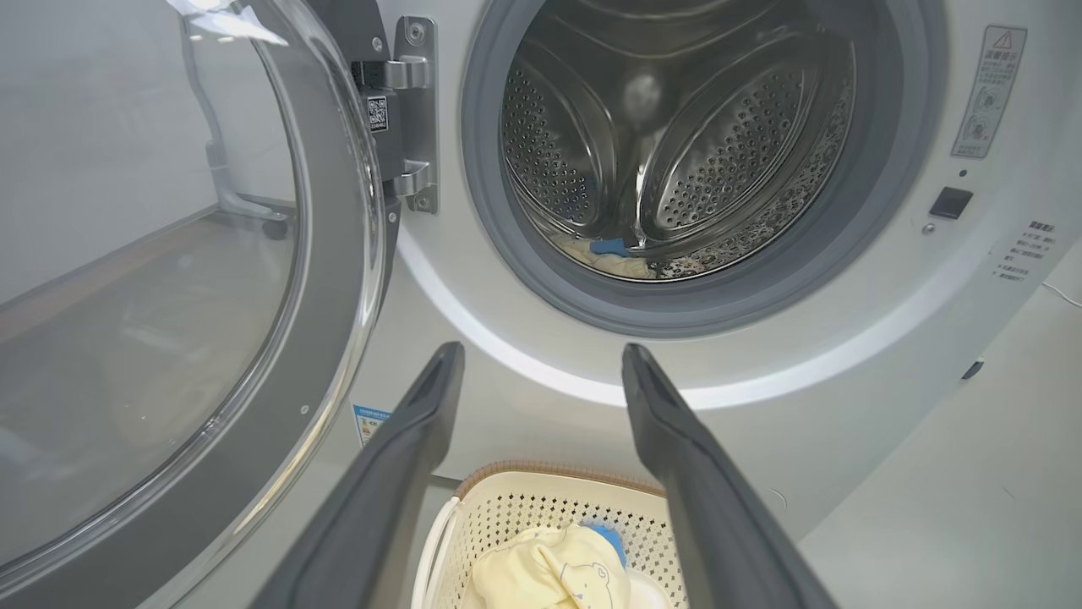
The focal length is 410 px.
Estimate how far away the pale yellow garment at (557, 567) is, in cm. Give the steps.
Actual span ≈ 16.4 cm
Edges: (472, 567), (621, 567)
Span in the image = 621 − 472 = 149 px
Distance from the camera = focal length × actual span ÷ span in the image = 410 × 16.4 ÷ 149 = 45.1 cm
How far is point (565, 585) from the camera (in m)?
0.402
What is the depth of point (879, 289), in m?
0.342
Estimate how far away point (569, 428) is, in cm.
46.6
